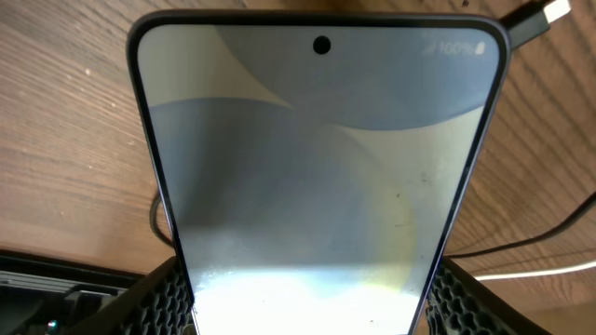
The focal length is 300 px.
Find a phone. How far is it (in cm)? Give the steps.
Position in the image: (315, 112)
Edges: (155, 173), (469, 173)
Size in the image = 469 - 155 = 314 px
Actual size ~ 7.4 cm
Distance from the camera = focal length * actual size / size in the image = 300 * 7.4 / 314 = 7.1 cm
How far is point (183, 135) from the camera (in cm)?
6.7
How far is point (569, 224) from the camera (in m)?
0.284
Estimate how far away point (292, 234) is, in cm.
8.0
